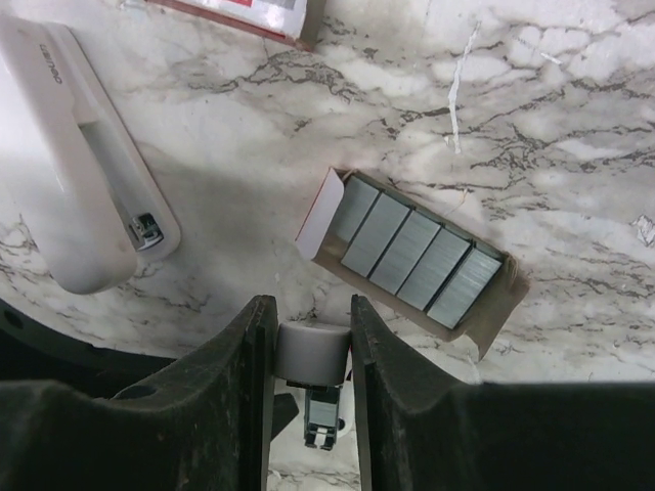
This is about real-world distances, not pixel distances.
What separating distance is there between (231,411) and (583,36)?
0.151m

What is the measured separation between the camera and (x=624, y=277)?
0.163m

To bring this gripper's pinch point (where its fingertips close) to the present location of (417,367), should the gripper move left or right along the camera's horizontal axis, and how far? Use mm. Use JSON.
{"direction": "right", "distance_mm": 22}

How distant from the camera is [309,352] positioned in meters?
0.128

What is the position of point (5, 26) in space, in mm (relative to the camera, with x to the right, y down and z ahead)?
(-110, -75, 150)

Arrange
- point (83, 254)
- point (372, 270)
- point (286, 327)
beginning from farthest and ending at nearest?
1. point (372, 270)
2. point (83, 254)
3. point (286, 327)

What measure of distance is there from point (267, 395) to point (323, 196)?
0.248ft

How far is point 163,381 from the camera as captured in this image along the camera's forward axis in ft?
0.258

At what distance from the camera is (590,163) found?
15.3 cm

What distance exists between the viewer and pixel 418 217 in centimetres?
16.7

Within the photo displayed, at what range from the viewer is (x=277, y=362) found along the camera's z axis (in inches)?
5.09

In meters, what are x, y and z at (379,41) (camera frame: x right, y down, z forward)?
(0.018, -0.071, 0.155)

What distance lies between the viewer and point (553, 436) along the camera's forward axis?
0.102 ft

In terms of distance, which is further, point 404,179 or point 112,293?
point 112,293

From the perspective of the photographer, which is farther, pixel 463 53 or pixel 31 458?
pixel 463 53

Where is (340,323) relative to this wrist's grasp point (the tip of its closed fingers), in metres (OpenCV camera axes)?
(0.010, 0.015, 0.050)

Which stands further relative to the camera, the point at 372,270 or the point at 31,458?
the point at 372,270

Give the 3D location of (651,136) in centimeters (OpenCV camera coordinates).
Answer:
(10.7, -3.6, 14.5)

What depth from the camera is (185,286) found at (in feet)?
0.694

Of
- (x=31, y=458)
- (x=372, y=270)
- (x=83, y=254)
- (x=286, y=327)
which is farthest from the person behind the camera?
(x=372, y=270)

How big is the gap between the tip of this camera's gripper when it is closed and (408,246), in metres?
0.047

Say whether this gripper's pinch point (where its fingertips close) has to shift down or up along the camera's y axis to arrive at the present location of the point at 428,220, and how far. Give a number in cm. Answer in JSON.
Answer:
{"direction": "up", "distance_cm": 2.9}

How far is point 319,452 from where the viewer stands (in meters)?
0.229

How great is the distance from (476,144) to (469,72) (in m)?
0.025

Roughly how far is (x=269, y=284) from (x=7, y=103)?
11.7 centimetres

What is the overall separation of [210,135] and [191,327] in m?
0.096

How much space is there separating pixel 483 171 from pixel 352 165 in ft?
0.159
